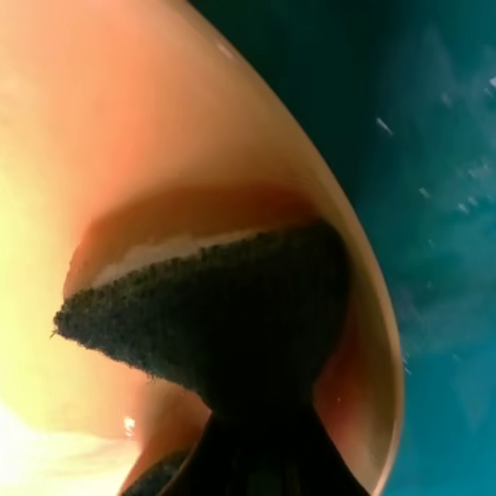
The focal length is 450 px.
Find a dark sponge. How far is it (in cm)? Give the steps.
Location: (219, 318)
Endpoints: (192, 255), (234, 417)
Size in pixels = sqrt((234 - 192)^2 + (417 - 255)^2) = 167 px
Physical size: about 3.0 cm
Distance from the camera = focal length * physical size / size in pixels = 450 * 3.0 / 167 = 8.1 cm
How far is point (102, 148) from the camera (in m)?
0.083
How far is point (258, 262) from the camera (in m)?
0.076
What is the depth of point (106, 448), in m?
0.122
